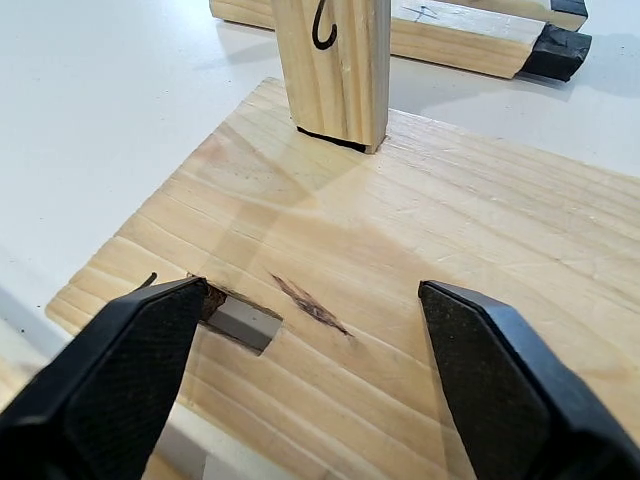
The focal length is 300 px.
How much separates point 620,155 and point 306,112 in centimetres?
15.8

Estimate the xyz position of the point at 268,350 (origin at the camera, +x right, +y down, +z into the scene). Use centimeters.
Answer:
(-1.6, 2.8, 9.6)

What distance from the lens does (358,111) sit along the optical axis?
116 mm

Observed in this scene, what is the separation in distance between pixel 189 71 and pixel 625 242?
0.245 meters

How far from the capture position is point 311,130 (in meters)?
0.132

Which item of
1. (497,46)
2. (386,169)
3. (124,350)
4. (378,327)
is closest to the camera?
(124,350)

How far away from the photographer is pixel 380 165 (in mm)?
127

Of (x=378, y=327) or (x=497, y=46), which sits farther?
(x=497, y=46)

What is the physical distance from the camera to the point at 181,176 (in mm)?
126

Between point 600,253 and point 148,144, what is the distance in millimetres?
211

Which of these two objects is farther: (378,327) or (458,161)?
(458,161)

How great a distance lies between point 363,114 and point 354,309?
0.074 metres

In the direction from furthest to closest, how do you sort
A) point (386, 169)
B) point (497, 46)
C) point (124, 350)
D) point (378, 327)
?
point (497, 46)
point (386, 169)
point (378, 327)
point (124, 350)

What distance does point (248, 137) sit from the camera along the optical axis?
136mm

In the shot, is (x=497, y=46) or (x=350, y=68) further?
(x=497, y=46)

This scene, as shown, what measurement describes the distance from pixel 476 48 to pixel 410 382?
0.193 metres

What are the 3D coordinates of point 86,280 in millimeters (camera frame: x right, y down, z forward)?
(-80, 6, 104)

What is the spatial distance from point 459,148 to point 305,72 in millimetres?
72

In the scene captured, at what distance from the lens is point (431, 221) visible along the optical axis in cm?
11.5

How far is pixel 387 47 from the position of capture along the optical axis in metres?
0.109

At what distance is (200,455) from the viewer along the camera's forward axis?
0.097m

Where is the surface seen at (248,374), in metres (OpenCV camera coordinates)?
(-0.022, 0.034, 0.092)

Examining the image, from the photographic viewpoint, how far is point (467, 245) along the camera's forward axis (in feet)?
0.360
